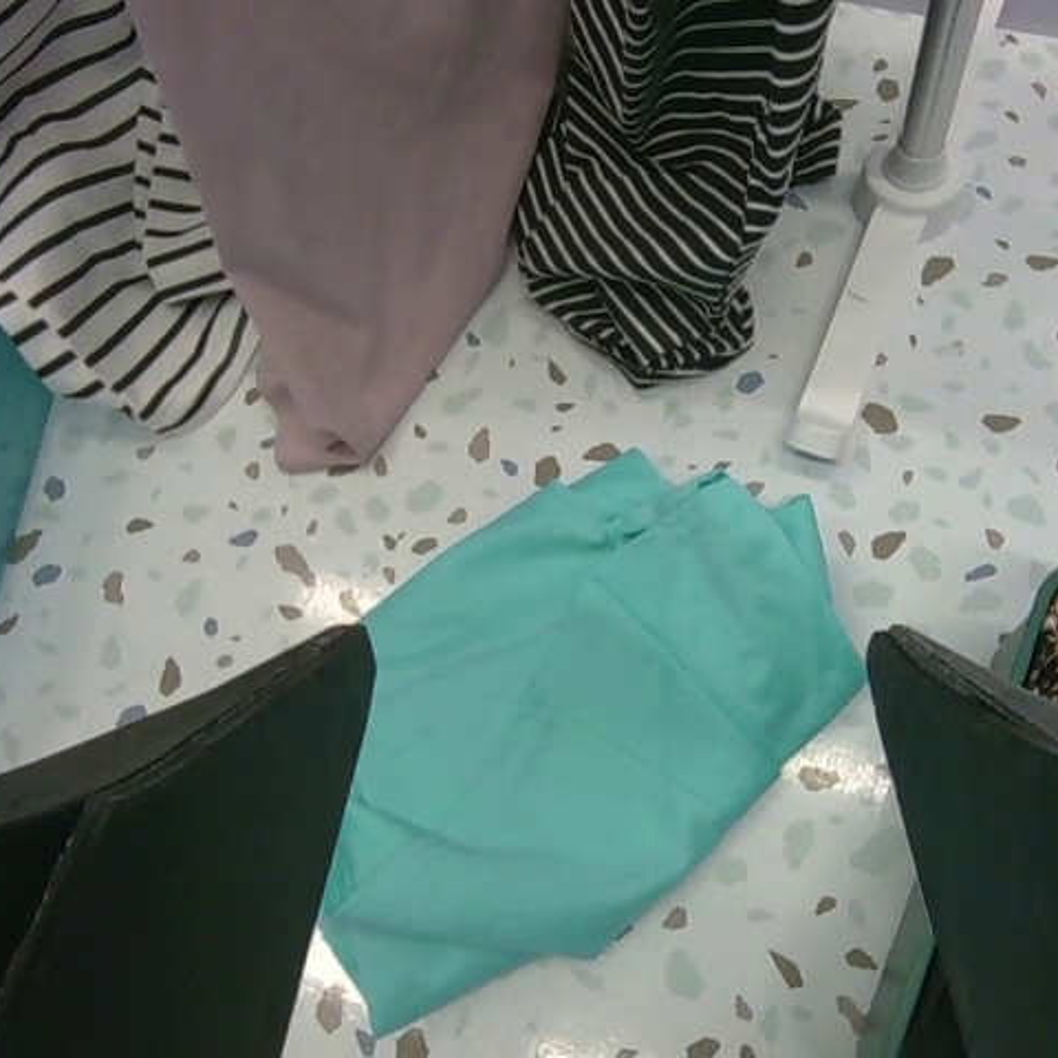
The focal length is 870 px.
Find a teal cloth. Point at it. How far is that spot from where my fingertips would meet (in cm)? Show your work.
Where the fingertips would meet: pixel (615, 646), depth ≈ 14.9 cm
Teal cloth: pixel (602, 671), depth ≈ 39.7 cm
Ahead = object depth − fingertip depth = 39.7 − 14.9 = 24.8 cm
Right of the fingertips ≈ -0.8 cm
Down from the fingertips ≈ 4.1 cm
Straight-line distance = √(ahead² + right² + down²) = √(24.8² + (-0.8)² + 4.1²) = 25.1 cm
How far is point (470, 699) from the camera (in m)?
0.404
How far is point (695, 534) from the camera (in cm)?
39.1
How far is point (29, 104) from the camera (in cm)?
44.7
